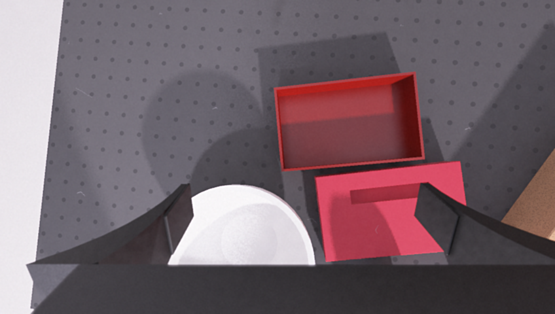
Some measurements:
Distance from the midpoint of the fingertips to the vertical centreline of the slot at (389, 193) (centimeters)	8.1 cm
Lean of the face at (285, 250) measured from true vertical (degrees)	50 degrees
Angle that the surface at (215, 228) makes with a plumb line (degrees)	51 degrees
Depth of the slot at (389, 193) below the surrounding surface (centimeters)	0.8 cm
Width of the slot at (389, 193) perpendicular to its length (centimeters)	1.3 cm
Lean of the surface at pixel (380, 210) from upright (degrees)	90 degrees
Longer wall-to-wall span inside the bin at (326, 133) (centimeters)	12.6 cm
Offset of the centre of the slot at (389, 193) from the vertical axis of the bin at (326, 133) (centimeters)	7.6 cm
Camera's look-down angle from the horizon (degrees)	85 degrees
